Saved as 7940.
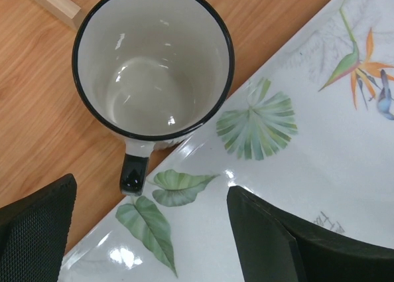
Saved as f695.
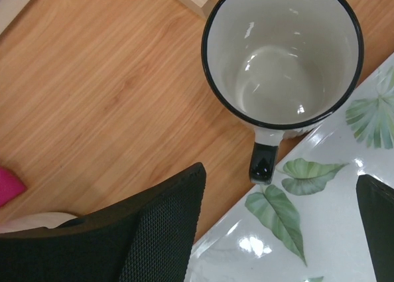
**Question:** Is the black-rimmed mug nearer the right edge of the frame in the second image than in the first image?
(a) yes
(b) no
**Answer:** (a) yes

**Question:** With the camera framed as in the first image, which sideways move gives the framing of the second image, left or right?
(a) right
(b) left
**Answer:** (b) left

